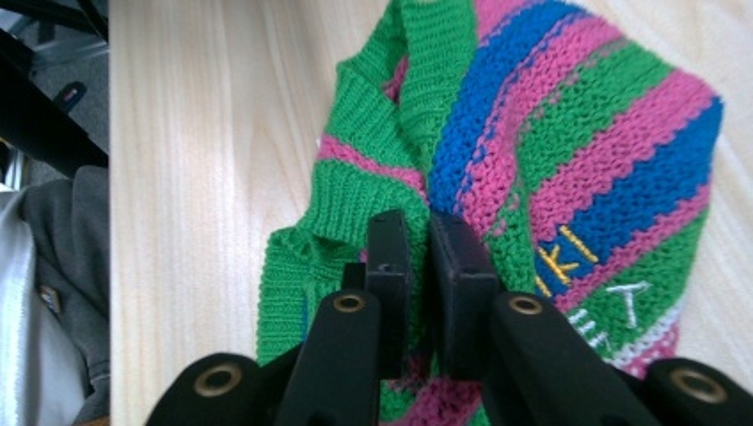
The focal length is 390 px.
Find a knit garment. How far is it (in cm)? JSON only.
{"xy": [514, 123], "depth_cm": 9.1}
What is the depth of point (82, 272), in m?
0.257
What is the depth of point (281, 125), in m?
0.161
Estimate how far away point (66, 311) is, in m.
0.242
